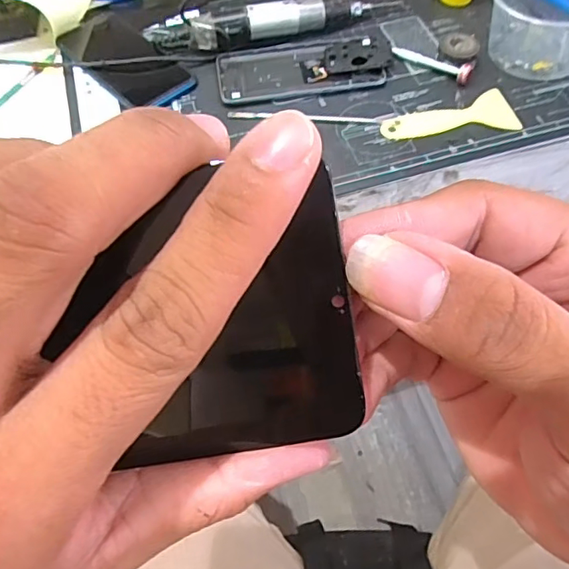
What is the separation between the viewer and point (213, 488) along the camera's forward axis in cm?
12.7

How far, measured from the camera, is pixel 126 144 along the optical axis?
0.313 feet

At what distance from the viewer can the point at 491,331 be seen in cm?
10.8

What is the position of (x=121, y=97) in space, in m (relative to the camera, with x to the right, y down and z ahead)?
(-0.159, -0.183, 0.515)

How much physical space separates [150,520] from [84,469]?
0.130 ft

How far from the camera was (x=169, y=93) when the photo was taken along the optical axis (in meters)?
0.513

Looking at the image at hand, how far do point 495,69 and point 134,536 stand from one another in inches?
21.17

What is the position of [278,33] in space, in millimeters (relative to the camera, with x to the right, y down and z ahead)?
(-6, -257, 539)

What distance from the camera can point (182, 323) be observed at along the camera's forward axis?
98mm

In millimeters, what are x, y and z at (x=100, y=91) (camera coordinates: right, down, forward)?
(-183, -192, 521)

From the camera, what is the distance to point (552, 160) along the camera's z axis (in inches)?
19.45

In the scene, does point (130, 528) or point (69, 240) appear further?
point (130, 528)

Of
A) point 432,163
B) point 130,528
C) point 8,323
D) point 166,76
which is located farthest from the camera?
point 166,76

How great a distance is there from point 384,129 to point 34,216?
439 mm

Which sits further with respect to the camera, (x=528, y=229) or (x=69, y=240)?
(x=528, y=229)

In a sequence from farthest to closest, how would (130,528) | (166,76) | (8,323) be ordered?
(166,76) → (130,528) → (8,323)

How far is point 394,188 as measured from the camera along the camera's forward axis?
1.517ft

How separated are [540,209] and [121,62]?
50.1 cm

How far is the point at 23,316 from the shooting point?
0.085 metres

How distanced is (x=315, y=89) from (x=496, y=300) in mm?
449

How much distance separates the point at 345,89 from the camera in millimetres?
511

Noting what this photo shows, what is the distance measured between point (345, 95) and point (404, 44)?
98mm

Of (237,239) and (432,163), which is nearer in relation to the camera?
(237,239)
